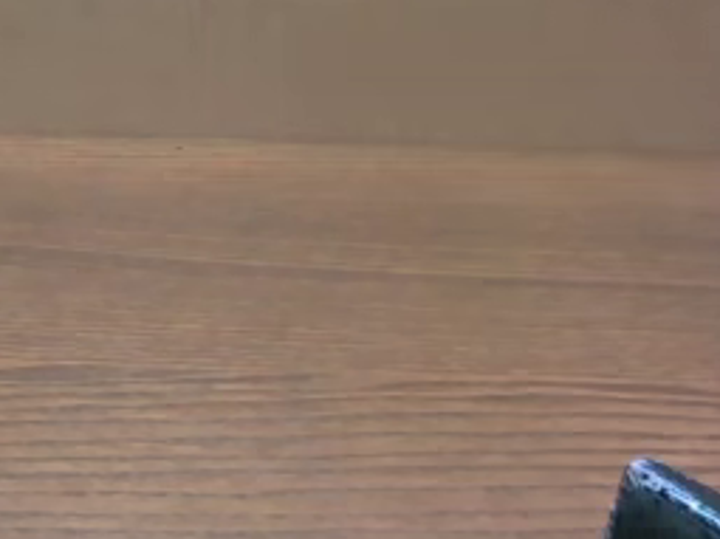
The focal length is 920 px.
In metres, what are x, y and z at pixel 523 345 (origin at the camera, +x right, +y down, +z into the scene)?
(0.073, 0.034, 0.462)

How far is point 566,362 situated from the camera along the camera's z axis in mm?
455

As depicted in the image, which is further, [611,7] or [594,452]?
[611,7]

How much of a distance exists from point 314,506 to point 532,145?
386 mm

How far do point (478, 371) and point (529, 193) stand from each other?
0.202 metres

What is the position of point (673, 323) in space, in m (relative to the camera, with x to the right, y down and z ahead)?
(0.149, 0.024, 0.498)

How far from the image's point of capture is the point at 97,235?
0.499 m

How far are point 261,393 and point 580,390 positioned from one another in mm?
140

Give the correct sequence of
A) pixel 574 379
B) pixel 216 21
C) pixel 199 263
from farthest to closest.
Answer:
pixel 216 21 → pixel 199 263 → pixel 574 379

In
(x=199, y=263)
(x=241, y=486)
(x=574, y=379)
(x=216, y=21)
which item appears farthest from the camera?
(x=216, y=21)

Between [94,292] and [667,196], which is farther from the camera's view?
[667,196]

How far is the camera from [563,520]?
368 millimetres

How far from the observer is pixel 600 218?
0.589 m

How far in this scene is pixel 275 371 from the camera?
0.417m

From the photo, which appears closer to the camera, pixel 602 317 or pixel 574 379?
pixel 574 379

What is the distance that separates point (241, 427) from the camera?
38.2 centimetres

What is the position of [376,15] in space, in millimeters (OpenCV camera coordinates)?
(10, -166, 603)

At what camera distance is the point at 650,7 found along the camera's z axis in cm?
62.8

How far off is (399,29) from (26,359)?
1.113 feet

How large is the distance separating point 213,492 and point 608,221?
329mm

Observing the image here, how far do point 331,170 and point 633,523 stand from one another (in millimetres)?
517

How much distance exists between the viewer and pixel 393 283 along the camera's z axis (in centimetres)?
49.4

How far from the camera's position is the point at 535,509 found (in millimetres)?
371
